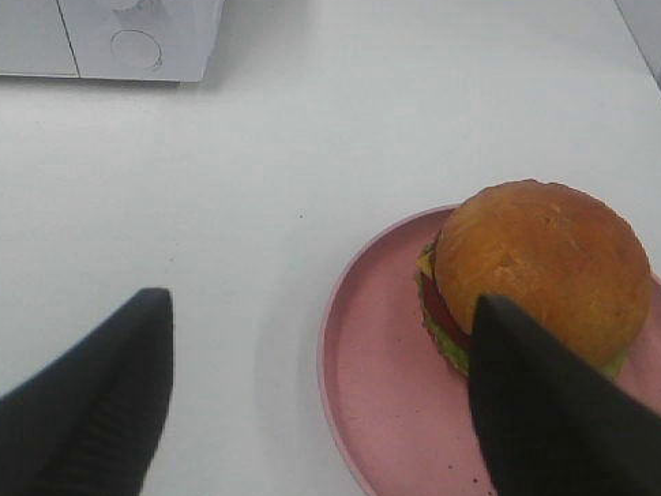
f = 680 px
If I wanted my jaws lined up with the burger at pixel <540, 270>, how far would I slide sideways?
Right: 92 millimetres
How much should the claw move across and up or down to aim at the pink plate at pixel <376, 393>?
Right: 27 millimetres; down: 157 millimetres
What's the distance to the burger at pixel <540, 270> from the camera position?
Around 290 millimetres
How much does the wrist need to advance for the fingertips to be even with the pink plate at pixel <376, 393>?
Around 176 millimetres
